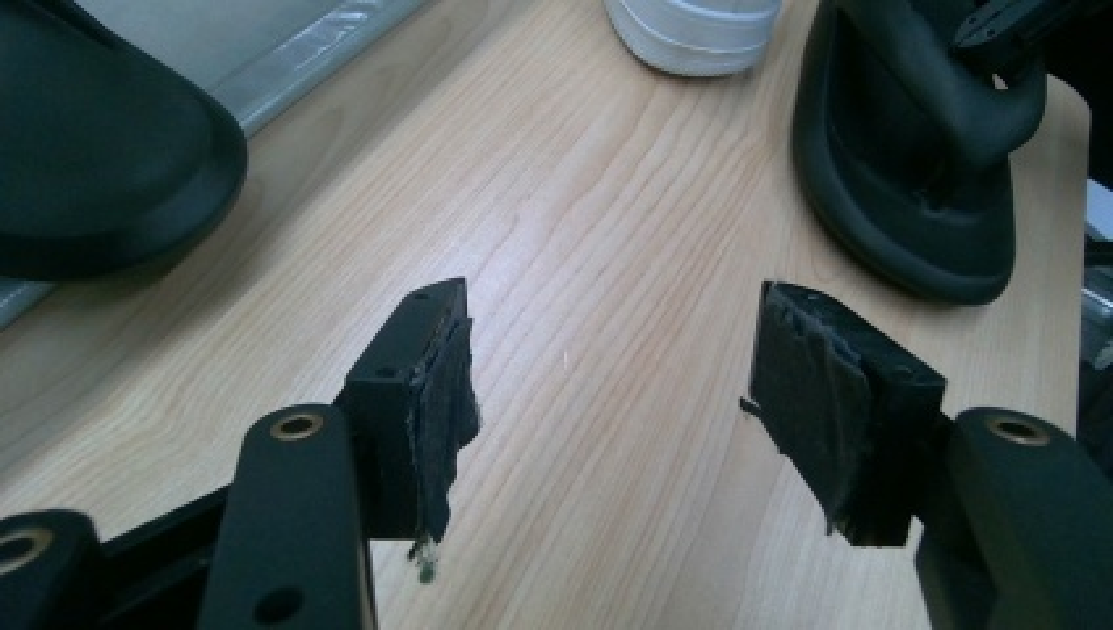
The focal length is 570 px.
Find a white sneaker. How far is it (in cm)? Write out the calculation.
Location: (696, 38)
Edge pixels: (620, 38), (767, 38)
Apparent size = 767 - 620 = 147 px
Actual size ≈ 7.5 cm
Depth = focal length × actual size / apparent size = 570 × 7.5 / 147 = 29.1 cm
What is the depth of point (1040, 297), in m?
0.28
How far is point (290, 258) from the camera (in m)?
0.21
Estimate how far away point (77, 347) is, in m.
0.18
